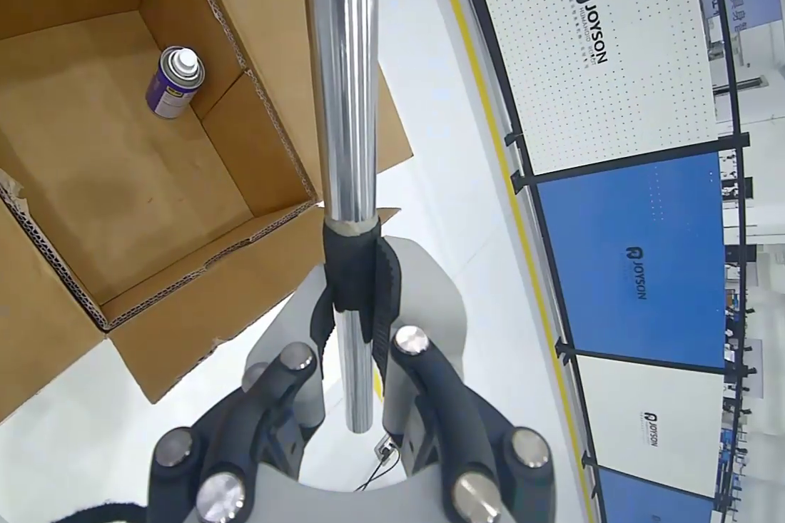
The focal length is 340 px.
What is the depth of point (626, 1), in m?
1.530
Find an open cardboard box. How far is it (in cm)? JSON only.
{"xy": [3, 271], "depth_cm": 21.9}
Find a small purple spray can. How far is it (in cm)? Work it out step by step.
Position in the image: (174, 80)
Edges: (155, 75), (197, 91)
Apparent size = sqrt((197 - 155)**2 + (91 - 75)**2) = 45 px
Actual size ~ 4.5 cm
Depth = focal length * actual size / apparent size = 340 * 4.5 / 45 = 34.0 cm
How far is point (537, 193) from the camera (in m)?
2.327
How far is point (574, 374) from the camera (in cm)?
280.4
